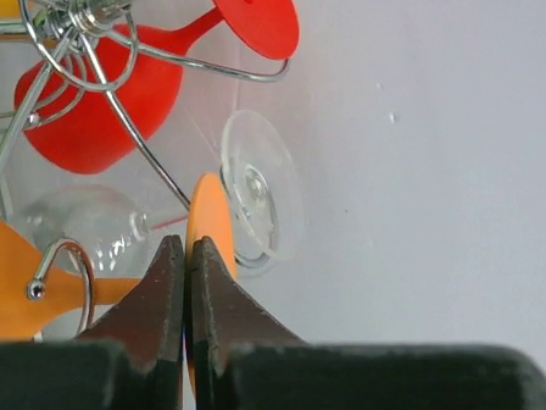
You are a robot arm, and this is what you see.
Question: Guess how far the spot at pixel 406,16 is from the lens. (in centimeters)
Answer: 32

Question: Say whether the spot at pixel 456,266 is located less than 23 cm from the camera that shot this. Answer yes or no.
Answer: no

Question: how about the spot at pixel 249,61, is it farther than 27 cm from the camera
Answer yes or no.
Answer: yes

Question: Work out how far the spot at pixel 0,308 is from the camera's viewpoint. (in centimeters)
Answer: 16

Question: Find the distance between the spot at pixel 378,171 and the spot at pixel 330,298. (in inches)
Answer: 4

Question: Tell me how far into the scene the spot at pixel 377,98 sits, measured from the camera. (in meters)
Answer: 0.33

